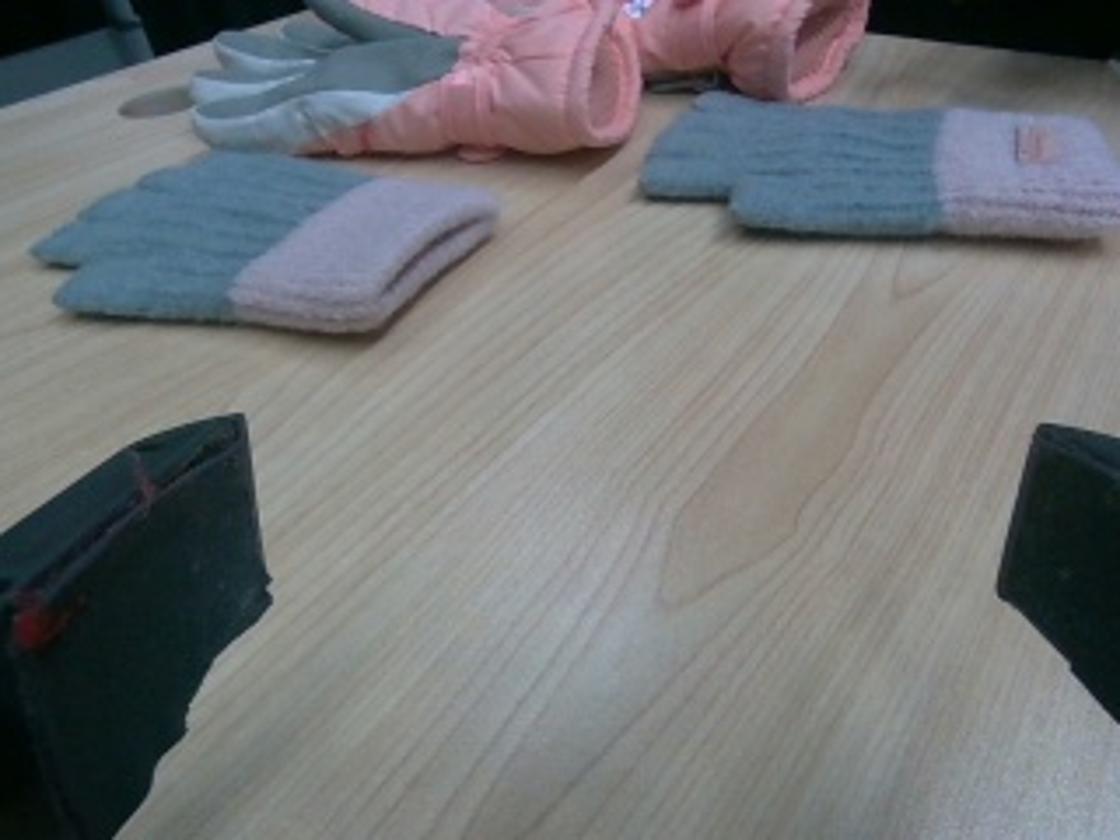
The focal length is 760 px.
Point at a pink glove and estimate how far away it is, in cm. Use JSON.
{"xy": [778, 43], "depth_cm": 30.1}
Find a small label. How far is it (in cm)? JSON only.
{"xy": [1037, 145], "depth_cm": 25.6}
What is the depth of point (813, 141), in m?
0.27
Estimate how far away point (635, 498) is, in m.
0.17
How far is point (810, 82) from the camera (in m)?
0.34
